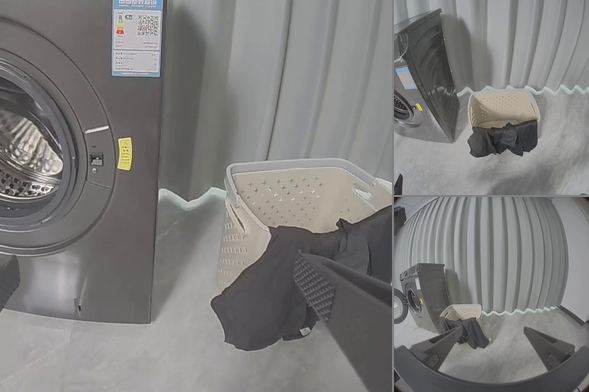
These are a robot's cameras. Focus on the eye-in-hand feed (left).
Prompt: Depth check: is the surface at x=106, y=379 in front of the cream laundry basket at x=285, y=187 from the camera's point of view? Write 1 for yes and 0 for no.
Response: 1

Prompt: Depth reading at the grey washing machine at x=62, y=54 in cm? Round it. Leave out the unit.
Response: 35

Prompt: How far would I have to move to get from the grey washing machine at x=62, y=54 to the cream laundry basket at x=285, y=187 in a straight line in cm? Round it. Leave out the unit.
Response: 66

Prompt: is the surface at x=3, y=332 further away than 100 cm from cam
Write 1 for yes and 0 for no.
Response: 0

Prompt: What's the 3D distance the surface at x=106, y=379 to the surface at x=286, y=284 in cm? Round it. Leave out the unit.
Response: 43

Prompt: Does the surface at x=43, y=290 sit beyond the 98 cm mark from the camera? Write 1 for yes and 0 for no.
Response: 0

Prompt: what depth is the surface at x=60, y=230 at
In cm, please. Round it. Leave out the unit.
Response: 53

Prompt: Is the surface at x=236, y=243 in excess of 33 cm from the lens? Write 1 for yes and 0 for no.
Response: 1

